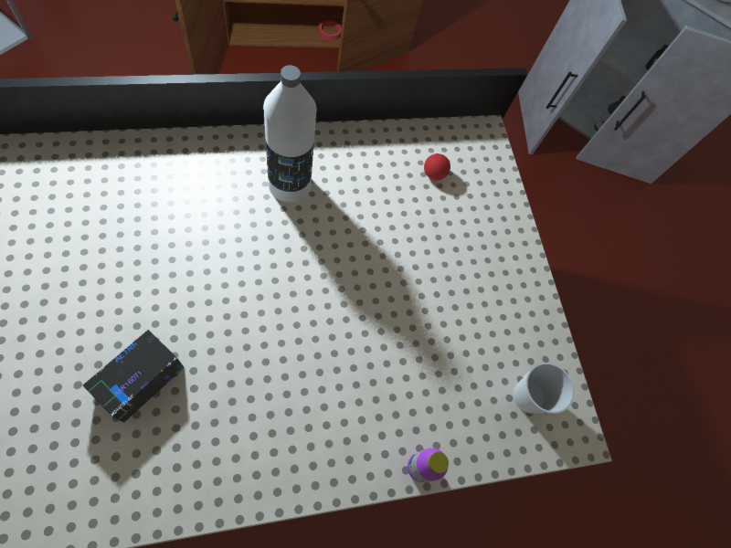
Relative to the camera, the cup near column 545, row 390 sits at a depth of 0.971 meters.
The box near column 133, row 376 lies at roughly 0.829 meters from the camera.
In this photo, of the bottle near column 290, row 137 and the ball near column 437, row 166, the one closer to the camera is the bottle.
The cup near column 545, row 390 and the bottle near column 290, row 137 sit about 0.648 meters from each other.
In camera coordinates, the surface at column 361, row 80 has a depth of 1.066 meters.
The direct distance between the ball near column 437, row 166 and the box near column 133, row 376 works out to 0.699 meters.
The z-distance from the camera to the surface at column 604, row 335 is 1.825 meters.
